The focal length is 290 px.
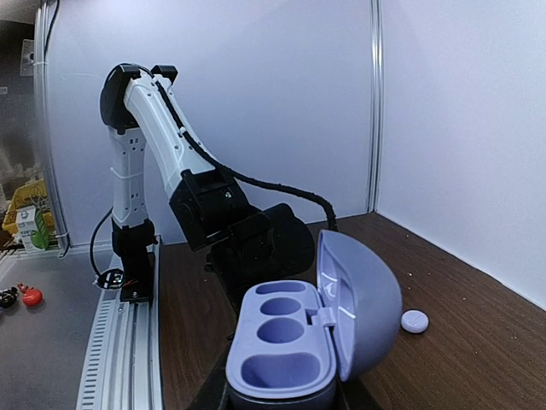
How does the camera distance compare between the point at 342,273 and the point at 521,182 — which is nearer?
the point at 342,273

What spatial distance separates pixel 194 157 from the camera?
0.323 m

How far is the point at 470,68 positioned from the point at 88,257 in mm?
1080

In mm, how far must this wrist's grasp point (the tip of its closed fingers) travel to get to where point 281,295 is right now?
23

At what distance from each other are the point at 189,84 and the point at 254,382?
75.5 cm

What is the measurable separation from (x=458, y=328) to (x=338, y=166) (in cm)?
62.4

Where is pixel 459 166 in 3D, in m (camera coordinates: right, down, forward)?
(0.464, -0.092, 0.632)

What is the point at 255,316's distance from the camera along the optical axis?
0.286 ft

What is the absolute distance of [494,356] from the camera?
32.9 cm

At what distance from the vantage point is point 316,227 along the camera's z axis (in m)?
0.845

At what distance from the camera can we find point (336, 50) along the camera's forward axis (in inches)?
31.38

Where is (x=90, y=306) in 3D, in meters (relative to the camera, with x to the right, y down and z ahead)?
(-0.373, 0.205, 0.469)

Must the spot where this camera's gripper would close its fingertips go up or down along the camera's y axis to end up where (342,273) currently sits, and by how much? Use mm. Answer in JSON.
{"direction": "up", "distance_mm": 34}

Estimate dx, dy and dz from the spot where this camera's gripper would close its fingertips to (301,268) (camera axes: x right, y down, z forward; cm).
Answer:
(2.1, 0.6, 17.2)

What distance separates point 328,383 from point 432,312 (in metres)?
0.512

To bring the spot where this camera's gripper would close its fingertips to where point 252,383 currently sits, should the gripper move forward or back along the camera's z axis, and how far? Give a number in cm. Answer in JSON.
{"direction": "back", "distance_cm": 2.7}

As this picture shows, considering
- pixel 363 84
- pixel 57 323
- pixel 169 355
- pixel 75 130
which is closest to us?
pixel 169 355

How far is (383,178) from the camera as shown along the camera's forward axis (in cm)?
94.1

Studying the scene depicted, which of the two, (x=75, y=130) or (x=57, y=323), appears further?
(x=75, y=130)

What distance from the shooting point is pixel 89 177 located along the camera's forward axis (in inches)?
26.25

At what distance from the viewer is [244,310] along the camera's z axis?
9.1cm

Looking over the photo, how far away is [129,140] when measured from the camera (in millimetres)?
424

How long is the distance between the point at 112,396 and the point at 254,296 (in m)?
0.371

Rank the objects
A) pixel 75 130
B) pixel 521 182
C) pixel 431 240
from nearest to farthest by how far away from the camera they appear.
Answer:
pixel 521 182 < pixel 75 130 < pixel 431 240

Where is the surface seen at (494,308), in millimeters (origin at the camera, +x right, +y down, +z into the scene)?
(433, 210, 436)

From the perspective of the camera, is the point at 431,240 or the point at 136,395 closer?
the point at 136,395

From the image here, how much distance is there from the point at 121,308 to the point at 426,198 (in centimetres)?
81.2
